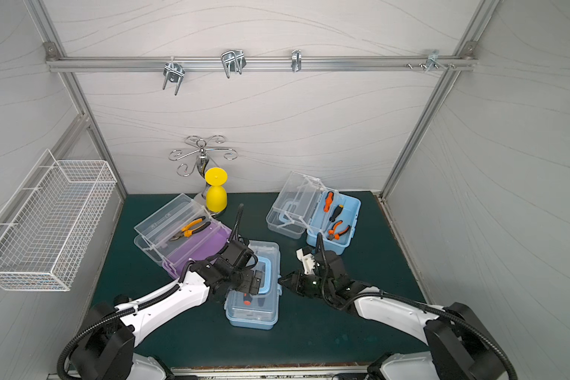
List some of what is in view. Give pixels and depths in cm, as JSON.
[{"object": "large blue toolbox clear lid", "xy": [243, 310], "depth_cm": 80.5}, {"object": "small blue toolbox clear lid", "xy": [293, 212], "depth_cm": 103.9}, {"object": "purple toolbox clear lid", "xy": [176, 226], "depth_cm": 98.8}, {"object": "yellow plastic goblet", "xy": [216, 195], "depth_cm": 98.4}, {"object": "aluminium cross rail", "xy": [55, 63], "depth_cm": 78.3}, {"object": "white wire basket", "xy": [41, 237], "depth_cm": 69.5}]
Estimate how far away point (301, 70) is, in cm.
80.5
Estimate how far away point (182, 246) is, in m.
0.975
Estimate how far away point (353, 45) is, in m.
0.804
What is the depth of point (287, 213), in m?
1.026
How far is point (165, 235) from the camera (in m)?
0.947
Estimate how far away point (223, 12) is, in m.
0.743
